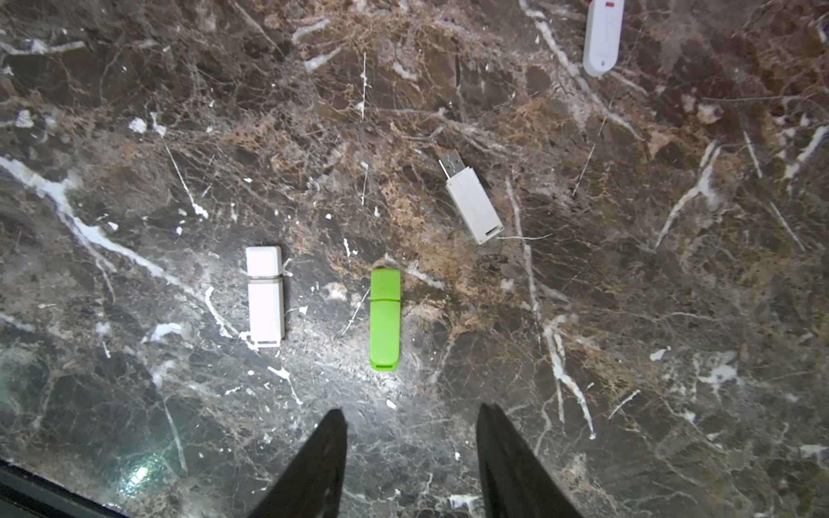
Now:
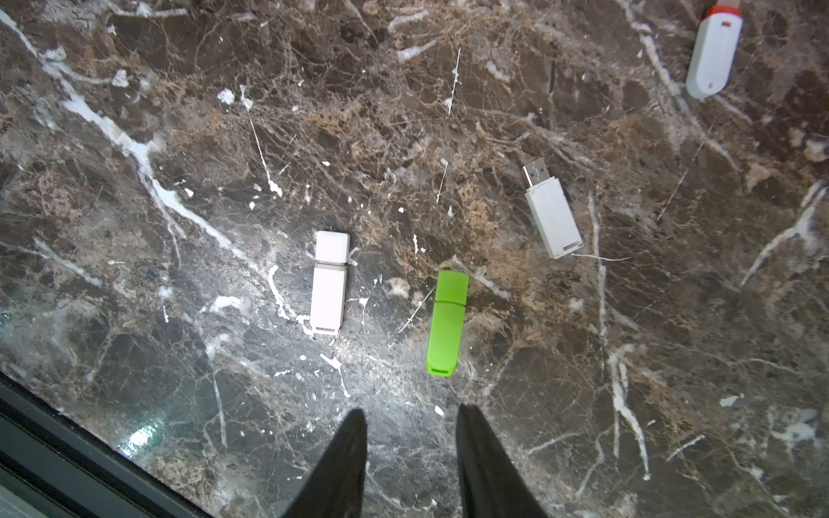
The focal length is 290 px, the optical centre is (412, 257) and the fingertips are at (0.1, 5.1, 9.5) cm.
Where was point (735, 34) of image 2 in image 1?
[619, 12]
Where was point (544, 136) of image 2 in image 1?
[456, 129]
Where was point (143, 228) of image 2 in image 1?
[71, 268]
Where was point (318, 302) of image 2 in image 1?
[256, 317]
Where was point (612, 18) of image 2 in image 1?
[507, 8]
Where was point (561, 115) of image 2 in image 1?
[470, 107]
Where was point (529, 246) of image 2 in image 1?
[456, 235]
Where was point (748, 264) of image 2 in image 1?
[660, 226]
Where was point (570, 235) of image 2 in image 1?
[490, 220]
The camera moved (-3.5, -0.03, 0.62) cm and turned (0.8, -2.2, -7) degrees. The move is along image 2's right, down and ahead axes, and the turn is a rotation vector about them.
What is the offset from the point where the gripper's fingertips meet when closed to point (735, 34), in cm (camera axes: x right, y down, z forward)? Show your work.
Match in image 1: (619, 12)
Lens distortion: small
With the camera's turn undone = (619, 12) rotated by (-0.8, 2.2, 7) degrees = (663, 40)
Disparity in x = 663 - 735 = -72 px
Pixels from centre = 663 - 412 = 251 px
Depth = (focal length × move right - pixels from centre × move ahead) / disparity = (290 × (-3.5) - 251 × 0.62) / (-72) = (-1015 - 155.62) / (-72) = -1170.62 / (-72) = 16.3 cm
Right of the camera ≈ 18.2 cm
Down from the camera ≈ -11.7 cm
Offset = (right, down, depth) - fingertips = (18.2, -11.7, 16.3) - (0.1, 5.1, 9.5) = (18.1, -16.8, 6.8) cm
Between the fingers? no
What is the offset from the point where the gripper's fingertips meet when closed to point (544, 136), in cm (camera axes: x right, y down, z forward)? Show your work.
Match in image 1: (456, 129)
Lens distortion: small
With the camera's turn undone = (456, 129) rotated by (-0.8, 2.2, 7) degrees = (482, 140)
Disparity in x = 482 - 544 = -62 px
Pixels from centre = 482 - 412 = 70 px
Depth = (focal length × move right - pixels from centre × move ahead) / disparity = (290 × (-3.5) - 70 × 0.62) / (-62) = (-1015 - 43.4) / (-62) = -1058.4 / (-62) = 17.1 cm
Right of the camera ≈ 7.8 cm
Down from the camera ≈ -6.6 cm
Offset = (right, down, depth) - fingertips = (7.8, -6.6, 17.1) - (0.1, 5.1, 9.5) = (7.7, -11.7, 7.6) cm
Between the fingers? no
